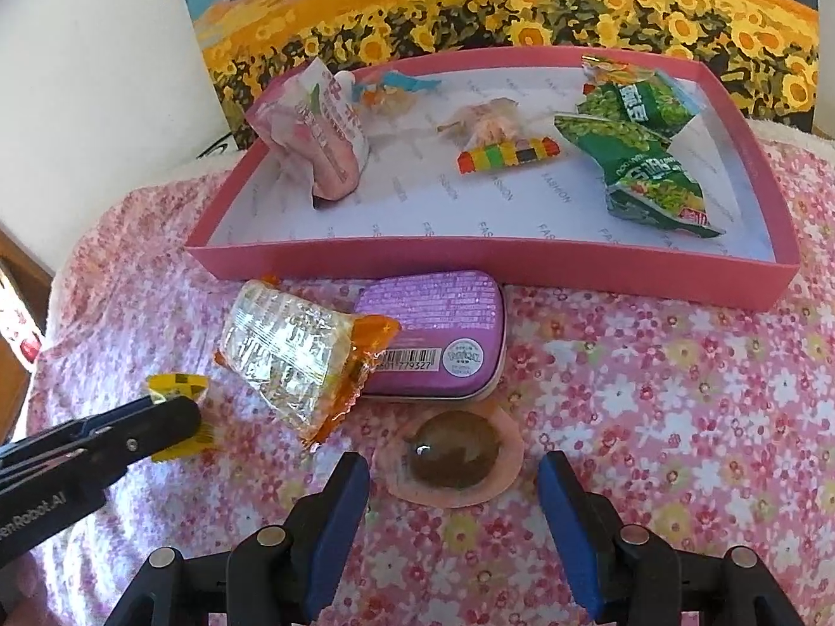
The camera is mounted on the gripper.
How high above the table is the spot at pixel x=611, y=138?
3.6 cm
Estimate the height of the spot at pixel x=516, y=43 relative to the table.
3.8 cm
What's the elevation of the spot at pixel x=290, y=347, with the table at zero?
2.9 cm
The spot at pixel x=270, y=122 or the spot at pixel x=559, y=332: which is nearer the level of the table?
the spot at pixel x=559, y=332
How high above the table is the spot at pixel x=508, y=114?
2.5 cm
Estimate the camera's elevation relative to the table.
12.3 cm
